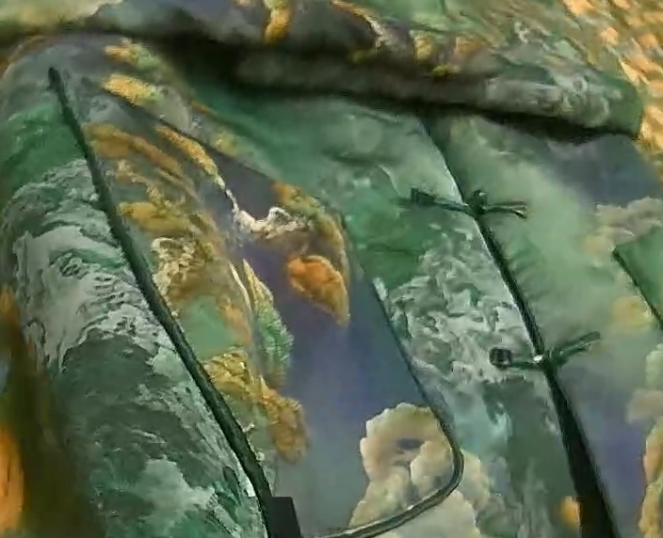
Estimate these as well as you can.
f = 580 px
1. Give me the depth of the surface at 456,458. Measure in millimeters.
222
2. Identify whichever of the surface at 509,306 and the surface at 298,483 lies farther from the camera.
surface at 509,306
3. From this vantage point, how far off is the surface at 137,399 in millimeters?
115
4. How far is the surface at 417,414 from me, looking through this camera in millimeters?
226
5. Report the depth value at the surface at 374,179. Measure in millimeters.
302
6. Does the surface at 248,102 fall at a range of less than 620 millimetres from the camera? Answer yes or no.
Yes
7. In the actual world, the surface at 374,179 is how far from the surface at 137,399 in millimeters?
211
